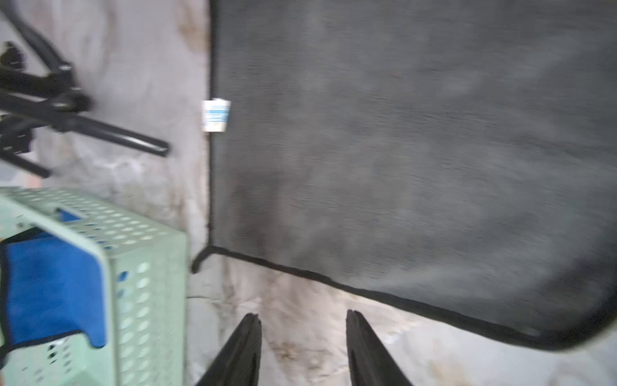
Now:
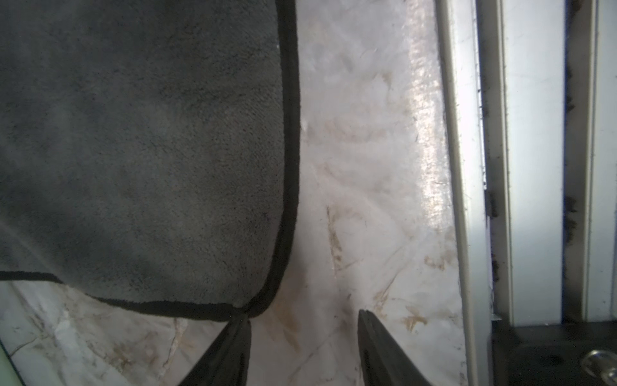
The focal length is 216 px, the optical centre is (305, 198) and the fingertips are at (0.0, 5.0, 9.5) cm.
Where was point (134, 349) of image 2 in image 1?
[302, 352]
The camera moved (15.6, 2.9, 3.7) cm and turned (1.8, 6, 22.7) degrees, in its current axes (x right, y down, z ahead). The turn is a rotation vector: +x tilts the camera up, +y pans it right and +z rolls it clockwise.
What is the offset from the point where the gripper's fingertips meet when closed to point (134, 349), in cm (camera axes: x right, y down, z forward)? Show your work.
In image 1: (302, 352)
Lens distortion: small
With the camera's turn undone = (302, 352) rotated by (-1.8, -6, -22.7) degrees = (342, 354)
Disparity in x = 342 - 134 = 208 px
Pixels from centre = 342 - 305 = 37 px
Depth = (focal length * move right - pixels from centre * move ahead) / disparity = (216 * 15.6 - 37 * 3.7) / 208 = (3369.6 - 136.9) / 208 = 3232.7 / 208 = 15.5 cm
Right of the camera ~ -12.3 cm
Down from the camera ~ 10.1 cm
Offset = (right, down, depth) - fingertips = (-12.3, 10.1, 15.5) - (0.0, 5.0, 9.5) = (-12.3, 5.1, 6.0) cm
Would the fingertips close on that exact spot? no
